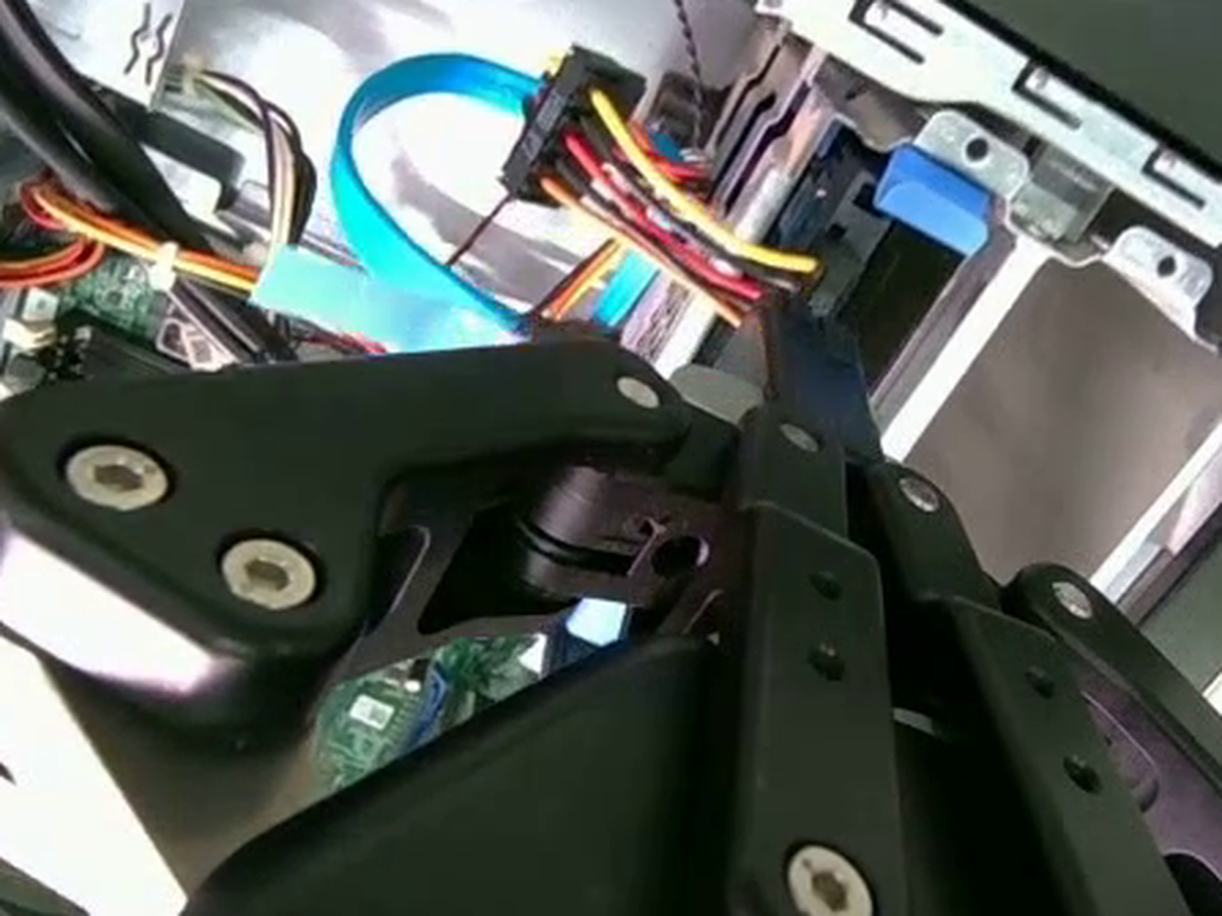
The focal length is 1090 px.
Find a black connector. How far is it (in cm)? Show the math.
Position in the image: (559, 110)
Edges: (516, 195), (615, 63)
Apparent size = sqrt((615 - 516)**2 + (195 - 63)**2) = 165 px
Actual size ~ 2.5 cm
Distance from the camera = focal length * actual size / apparent size = 1090 * 2.5 / 165 = 16.5 cm
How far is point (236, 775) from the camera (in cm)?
6.9
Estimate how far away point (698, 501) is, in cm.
11.6
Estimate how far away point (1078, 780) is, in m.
0.09
